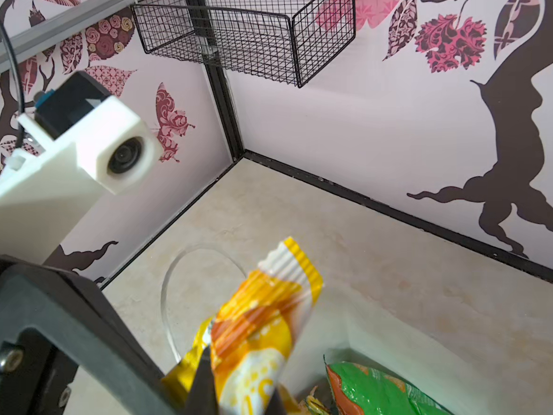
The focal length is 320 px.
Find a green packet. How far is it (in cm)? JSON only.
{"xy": [388, 414], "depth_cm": 29.2}
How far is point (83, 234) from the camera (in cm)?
69.2
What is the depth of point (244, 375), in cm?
7.0
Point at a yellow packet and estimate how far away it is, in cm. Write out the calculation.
Location: (259, 324)
Edge pixels: (211, 338), (282, 367)
Apparent size = √((282 − 211)² + (367 − 338)²) = 77 px
Actual size ≈ 1.8 cm
Distance = focal length × actual size / apparent size = 320 × 1.8 / 77 = 7.5 cm
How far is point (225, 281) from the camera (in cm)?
61.7
